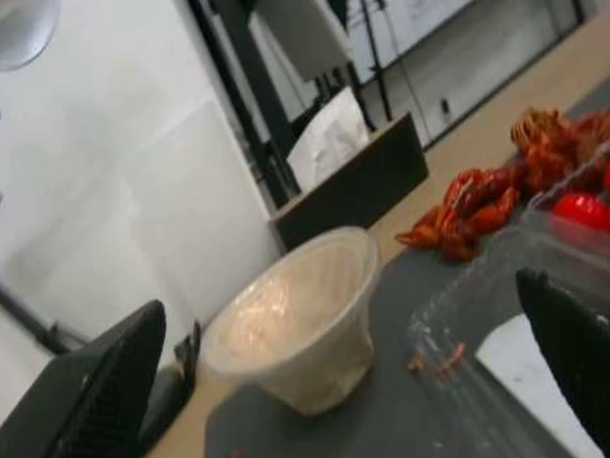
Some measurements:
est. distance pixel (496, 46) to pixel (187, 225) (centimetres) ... 259.5
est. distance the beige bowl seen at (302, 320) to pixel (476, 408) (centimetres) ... 19.8
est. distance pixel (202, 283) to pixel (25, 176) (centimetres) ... 30.0
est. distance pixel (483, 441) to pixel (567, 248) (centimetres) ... 13.8
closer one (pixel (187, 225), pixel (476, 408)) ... pixel (476, 408)
